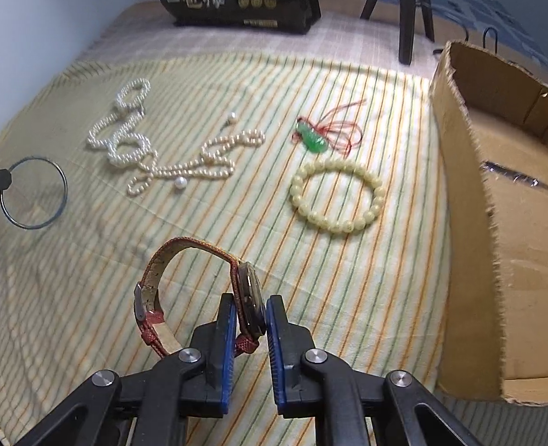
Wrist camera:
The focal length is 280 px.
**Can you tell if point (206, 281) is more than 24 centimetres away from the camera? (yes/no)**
No.

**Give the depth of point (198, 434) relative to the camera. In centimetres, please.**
Approximately 12.3 centimetres.

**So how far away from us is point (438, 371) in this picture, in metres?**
Approximately 0.125 metres.

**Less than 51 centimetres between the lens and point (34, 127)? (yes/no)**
Yes.

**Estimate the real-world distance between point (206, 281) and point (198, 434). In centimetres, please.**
Approximately 9.6 centimetres.

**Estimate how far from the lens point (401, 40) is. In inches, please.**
Approximately 10.1 inches.

